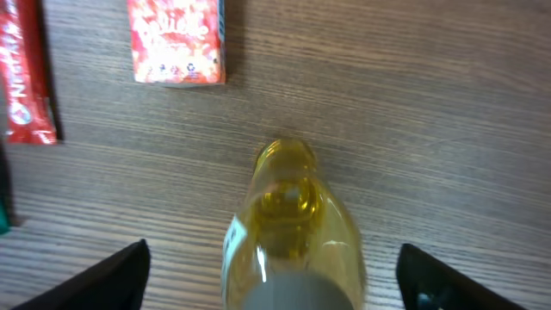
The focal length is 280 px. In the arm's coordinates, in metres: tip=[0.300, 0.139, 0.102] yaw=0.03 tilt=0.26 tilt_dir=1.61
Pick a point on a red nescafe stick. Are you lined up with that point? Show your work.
Red nescafe stick: at (31, 129)
Spot straight below the gripper: (273, 174)
Gap right in the image ≈ -0.173 m
Gap up in the image ≈ 0.033 m
Image right, in the arm's axes = (cos(yaw), sin(yaw)) = (cos(0.03), sin(0.03)) = (1.000, 0.030)
Image up, in the arm's axes = (-sin(yaw), cos(yaw)) = (-0.030, 1.000)
Move = gap right × image right + gap up × image up = -0.173 × (1.000, 0.030) + 0.033 × (-0.030, 1.000) = (-0.174, 0.028) m
Target = tip + move = (0.300, 0.139) + (-0.174, 0.028) = (0.126, 0.167) m
Distance to move = √((-0.174)² + 0.028²) = 0.176 m
Lined up (within 0.02 m)? 0.176 ≥ 0.02, so no
